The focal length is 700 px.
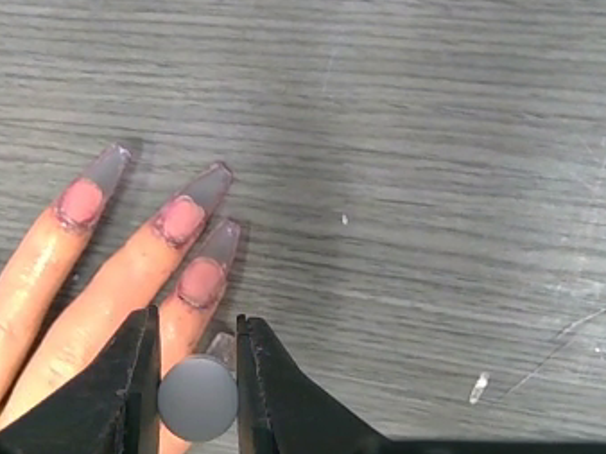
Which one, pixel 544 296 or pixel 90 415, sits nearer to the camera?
pixel 90 415

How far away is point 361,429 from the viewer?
0.285 feet

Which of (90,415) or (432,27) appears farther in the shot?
(432,27)

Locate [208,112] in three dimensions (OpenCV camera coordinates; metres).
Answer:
(-0.024, -0.029, 0.176)

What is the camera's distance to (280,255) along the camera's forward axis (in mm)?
181

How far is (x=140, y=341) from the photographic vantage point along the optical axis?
120mm

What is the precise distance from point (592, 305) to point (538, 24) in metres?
0.066

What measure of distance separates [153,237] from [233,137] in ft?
0.106

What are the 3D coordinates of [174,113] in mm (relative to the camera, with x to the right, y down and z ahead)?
(-33, -29, 177)

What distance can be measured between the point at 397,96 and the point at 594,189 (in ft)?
0.162

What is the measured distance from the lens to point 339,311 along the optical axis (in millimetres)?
181

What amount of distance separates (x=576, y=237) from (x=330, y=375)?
0.068m

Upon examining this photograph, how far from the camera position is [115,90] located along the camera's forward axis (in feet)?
0.585

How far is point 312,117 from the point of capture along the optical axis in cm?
17.4

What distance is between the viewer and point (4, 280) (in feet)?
0.559

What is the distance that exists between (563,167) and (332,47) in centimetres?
6.0

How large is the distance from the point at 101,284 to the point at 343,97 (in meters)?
0.075

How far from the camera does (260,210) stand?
17.9 centimetres

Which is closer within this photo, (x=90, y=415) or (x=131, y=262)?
(x=90, y=415)

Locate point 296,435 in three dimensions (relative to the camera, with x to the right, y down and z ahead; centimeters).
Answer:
(-0.1, 2.4, 8.2)

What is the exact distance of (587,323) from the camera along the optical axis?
0.174 metres
